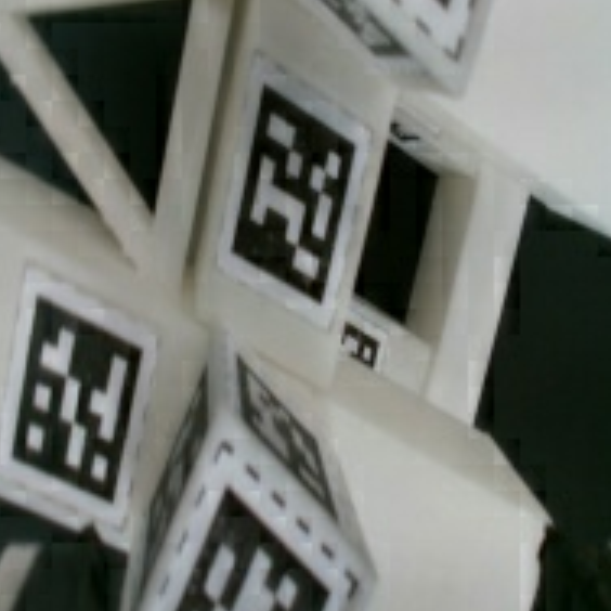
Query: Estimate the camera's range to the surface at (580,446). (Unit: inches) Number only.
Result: 9.7
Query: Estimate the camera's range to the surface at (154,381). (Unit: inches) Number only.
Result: 4.1
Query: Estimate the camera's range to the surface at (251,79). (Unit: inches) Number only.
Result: 3.9
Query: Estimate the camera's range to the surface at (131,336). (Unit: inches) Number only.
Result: 4.0
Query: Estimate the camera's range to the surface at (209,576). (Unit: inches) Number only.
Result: 3.1
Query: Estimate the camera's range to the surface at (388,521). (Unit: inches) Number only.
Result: 4.7
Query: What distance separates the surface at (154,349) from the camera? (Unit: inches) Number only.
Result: 4.1
